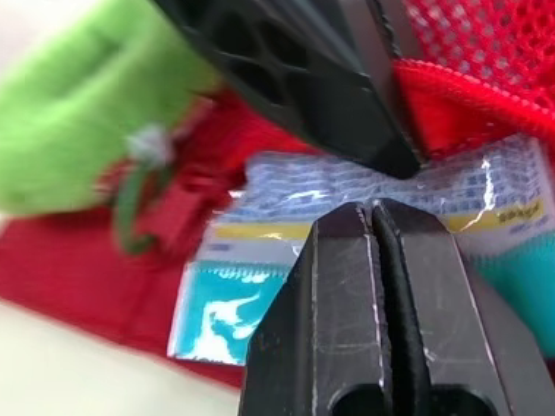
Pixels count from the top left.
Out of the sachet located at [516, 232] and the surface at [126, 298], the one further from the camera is the surface at [126, 298].
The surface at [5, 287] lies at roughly 13.7 centimeters from the camera.
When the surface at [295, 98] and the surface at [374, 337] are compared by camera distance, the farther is the surface at [295, 98].
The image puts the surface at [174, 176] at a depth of 13.4 centimeters.
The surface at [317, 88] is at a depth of 9.0 centimeters.
